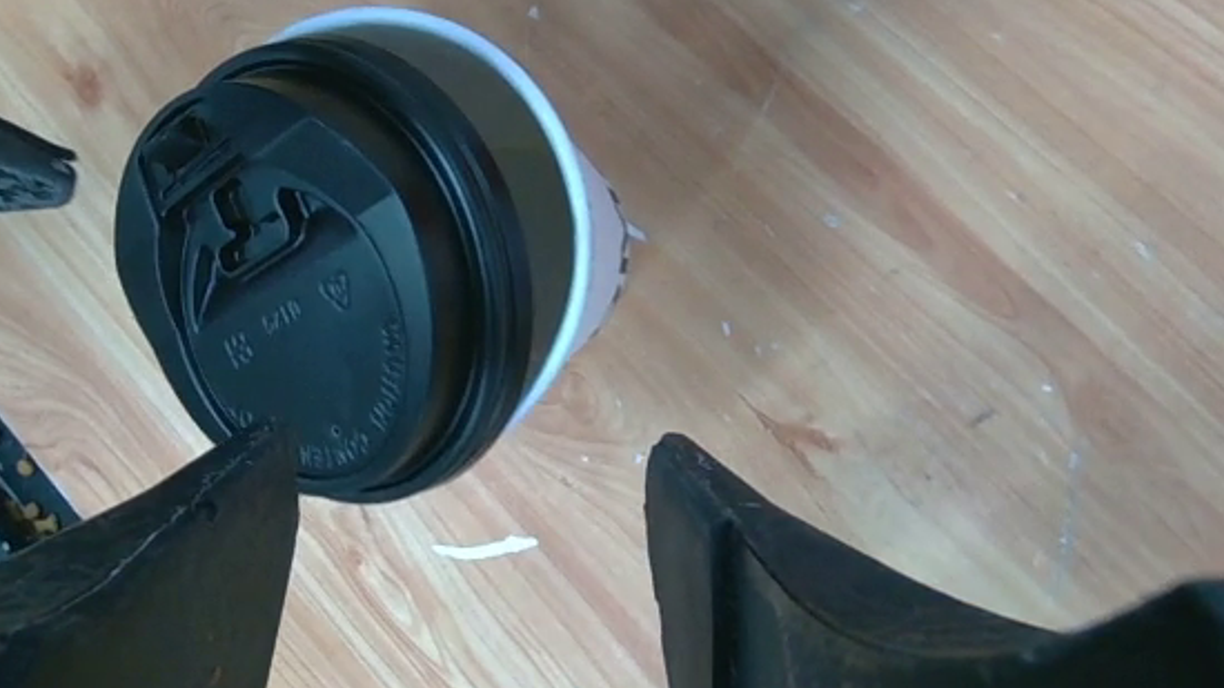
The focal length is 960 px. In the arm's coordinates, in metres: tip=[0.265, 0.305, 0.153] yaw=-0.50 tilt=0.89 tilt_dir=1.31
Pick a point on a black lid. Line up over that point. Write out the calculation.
Black lid: at (323, 261)
Going straight down, the gripper lands at: (508, 427)
Offset right in the picture ≈ -0.029 m
Offset up in the picture ≈ 0.030 m
Picture right, in the arm's axes = (cos(yaw), sin(yaw)) = (cos(-0.50), sin(-0.50)) = (0.878, -0.479)
Picture up, in the arm's axes = (-sin(yaw), cos(yaw)) = (0.479, 0.878)
Move = offset right × picture right + offset up × picture up = -0.029 × (0.878, -0.479) + 0.030 × (0.479, 0.878) = (-0.011, 0.040) m
Target = tip + move = (0.265, 0.305) + (-0.011, 0.040) = (0.254, 0.345) m
Length of the move = √((-0.011)² + 0.040²) = 0.041 m
Lined up already (within 0.02 m)? 0.041 ≥ 0.02, so no
